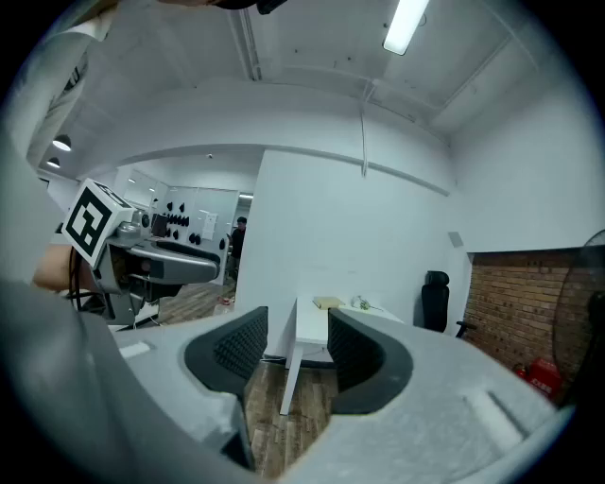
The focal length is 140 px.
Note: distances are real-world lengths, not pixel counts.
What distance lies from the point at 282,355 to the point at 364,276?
1083mm

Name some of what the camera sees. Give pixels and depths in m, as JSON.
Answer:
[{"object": "table", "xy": [311, 325], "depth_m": 0.726}]

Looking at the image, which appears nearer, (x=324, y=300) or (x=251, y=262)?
(x=324, y=300)

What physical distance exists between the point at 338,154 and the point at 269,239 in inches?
39.85

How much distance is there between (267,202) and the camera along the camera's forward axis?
47.13 inches

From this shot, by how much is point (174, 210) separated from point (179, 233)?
0.60 meters

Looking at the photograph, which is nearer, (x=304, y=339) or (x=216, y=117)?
(x=304, y=339)

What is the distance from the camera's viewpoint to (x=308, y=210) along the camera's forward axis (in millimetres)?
1207

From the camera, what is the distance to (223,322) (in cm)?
6.7

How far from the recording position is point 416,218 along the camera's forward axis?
50.15 inches

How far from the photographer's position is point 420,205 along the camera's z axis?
1.28 m

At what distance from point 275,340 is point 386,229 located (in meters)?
1.47

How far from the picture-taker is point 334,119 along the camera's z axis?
123.7 centimetres

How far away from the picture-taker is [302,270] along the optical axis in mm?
1181

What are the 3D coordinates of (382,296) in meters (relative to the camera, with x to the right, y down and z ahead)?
(0.766, 0.540, 1.213)

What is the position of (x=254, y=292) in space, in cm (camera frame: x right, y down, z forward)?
(-40.9, 45.2, 115.3)

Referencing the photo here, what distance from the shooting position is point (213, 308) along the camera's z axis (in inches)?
73.67

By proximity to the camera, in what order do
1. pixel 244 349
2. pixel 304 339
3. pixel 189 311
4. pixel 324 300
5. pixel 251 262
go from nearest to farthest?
pixel 244 349 < pixel 304 339 < pixel 324 300 < pixel 251 262 < pixel 189 311
